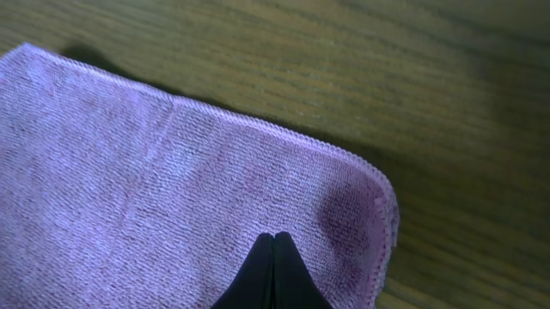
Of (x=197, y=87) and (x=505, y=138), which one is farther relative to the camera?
(x=197, y=87)

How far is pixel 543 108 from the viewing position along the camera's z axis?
0.122 metres

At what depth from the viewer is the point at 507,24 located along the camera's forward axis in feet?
0.429

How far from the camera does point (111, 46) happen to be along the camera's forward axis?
18.1 centimetres

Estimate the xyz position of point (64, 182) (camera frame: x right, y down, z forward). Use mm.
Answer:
(-124, 17, 165)

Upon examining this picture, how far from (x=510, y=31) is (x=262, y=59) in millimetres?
120

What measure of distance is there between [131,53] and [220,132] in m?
0.086

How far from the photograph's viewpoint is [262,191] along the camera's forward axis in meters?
0.136

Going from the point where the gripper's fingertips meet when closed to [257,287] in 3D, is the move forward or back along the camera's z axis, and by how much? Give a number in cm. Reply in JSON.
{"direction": "back", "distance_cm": 3.5}

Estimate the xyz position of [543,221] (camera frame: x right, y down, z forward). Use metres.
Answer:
(0.112, 0.028, 0.115)

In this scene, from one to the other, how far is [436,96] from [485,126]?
2.5 cm

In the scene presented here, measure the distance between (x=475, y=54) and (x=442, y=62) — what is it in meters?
0.015

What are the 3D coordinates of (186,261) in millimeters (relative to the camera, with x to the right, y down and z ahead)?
(-42, 53, 137)

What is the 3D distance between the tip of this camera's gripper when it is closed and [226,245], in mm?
46

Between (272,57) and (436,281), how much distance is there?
13.5 cm

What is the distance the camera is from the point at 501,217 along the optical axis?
0.118m

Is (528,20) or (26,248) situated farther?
(26,248)

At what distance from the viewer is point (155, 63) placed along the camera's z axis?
6.72 inches

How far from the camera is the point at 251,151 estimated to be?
141 mm

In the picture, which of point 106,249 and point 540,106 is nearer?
point 540,106

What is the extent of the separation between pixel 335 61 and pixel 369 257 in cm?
9.8

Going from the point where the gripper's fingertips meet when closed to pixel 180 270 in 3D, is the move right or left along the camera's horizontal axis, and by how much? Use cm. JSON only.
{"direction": "left", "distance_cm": 4.6}

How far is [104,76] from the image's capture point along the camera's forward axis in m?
0.171

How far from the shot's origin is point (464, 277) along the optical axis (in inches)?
4.62

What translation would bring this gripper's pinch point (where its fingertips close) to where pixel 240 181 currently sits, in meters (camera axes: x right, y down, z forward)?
(-0.016, -0.021, 0.044)
